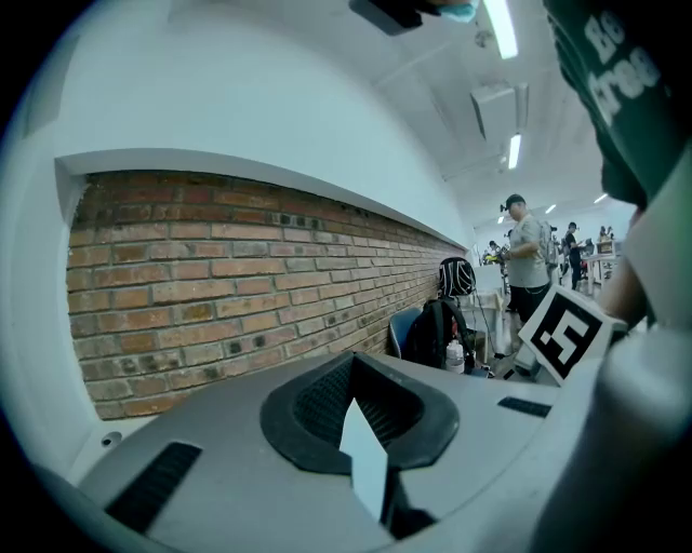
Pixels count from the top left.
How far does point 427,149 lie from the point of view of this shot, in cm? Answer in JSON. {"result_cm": 216.3}
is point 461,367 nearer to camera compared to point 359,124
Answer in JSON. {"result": true}
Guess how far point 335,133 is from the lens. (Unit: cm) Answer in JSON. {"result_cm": 61.0}
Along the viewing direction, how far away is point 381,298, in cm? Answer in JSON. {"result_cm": 91.2}
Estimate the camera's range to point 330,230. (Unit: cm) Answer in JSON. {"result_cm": 72.3}
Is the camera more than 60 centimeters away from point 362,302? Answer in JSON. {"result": true}
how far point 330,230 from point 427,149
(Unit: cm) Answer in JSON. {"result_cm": 275.8}
